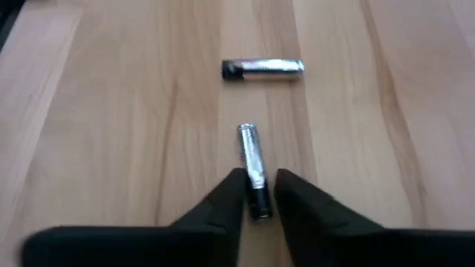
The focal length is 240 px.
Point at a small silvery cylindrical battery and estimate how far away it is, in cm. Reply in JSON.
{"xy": [251, 156], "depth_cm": 9.6}
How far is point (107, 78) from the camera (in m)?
0.12
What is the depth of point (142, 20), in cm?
12.8
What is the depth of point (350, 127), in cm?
10.3
